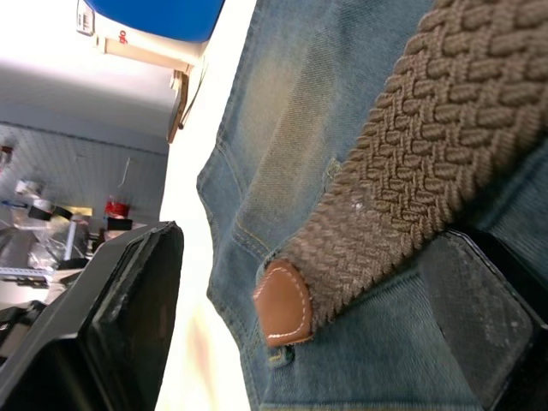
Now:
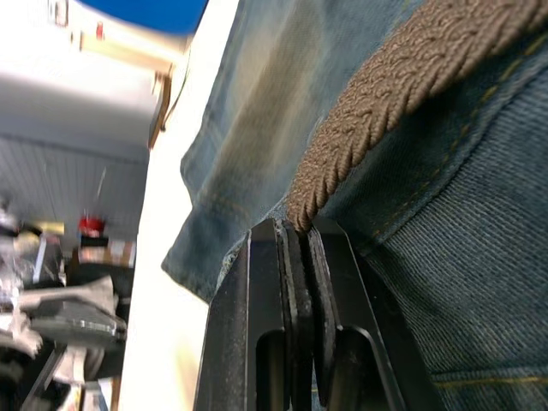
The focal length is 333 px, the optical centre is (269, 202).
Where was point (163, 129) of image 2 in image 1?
[180, 127]
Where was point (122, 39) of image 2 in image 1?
[143, 45]
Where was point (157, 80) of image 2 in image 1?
[175, 77]
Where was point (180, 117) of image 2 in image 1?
[195, 119]
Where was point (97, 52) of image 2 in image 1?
[119, 55]
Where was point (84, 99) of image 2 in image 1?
[109, 95]
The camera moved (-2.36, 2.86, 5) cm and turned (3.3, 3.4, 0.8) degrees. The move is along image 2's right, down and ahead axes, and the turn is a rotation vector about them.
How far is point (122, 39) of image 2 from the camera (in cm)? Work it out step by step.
In image 1: (143, 45)
Lens distortion: small
With the camera's turn undone = (143, 45) rotated by (-3.3, -3.4, -0.8) degrees = (121, 66)
Disparity in y = 66 - 39 = 27 px
Pixels from centre = 66 - 202 = -136 px
Depth = (focal length * move down - pixels from centre * move ahead) / disparity = (333 * 2.86 - (-136) * 5) / 27 = (952.38 - (-680)) / 27 = 1632.38 / 27 = 60.5 cm
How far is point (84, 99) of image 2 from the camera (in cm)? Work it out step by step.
In image 1: (109, 95)
Lens distortion: small
With the camera's turn undone = (109, 95) rotated by (-3.3, -3.4, -0.8) degrees = (85, 115)
Disparity in y = 115 - 99 = 16 px
Pixels from centre = 115 - 202 = -87 px
Depth = (focal length * move down - pixels from centre * move ahead) / disparity = (333 * 2.86 - (-87) * 5) / 16 = (952.38 - (-435)) / 16 = 1387.38 / 16 = 86.7 cm
